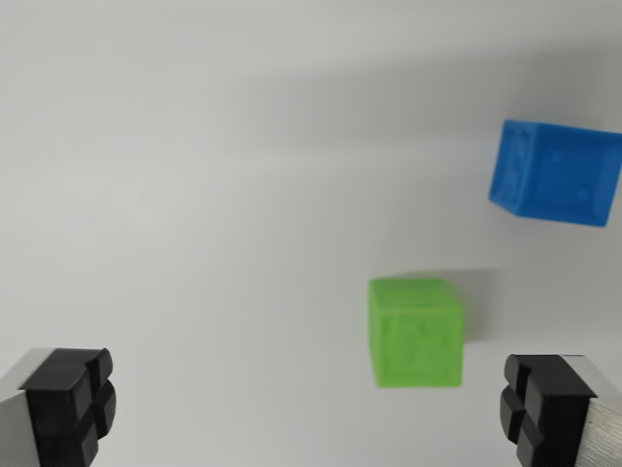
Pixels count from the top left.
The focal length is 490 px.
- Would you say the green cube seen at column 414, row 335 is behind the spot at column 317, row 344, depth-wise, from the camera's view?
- no
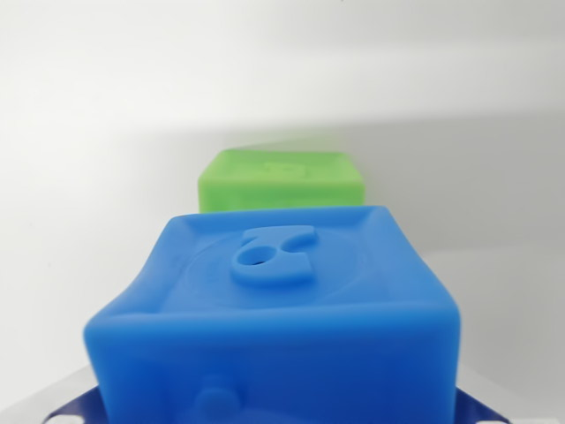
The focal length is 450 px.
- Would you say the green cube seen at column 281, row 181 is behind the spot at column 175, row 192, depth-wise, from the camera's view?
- no
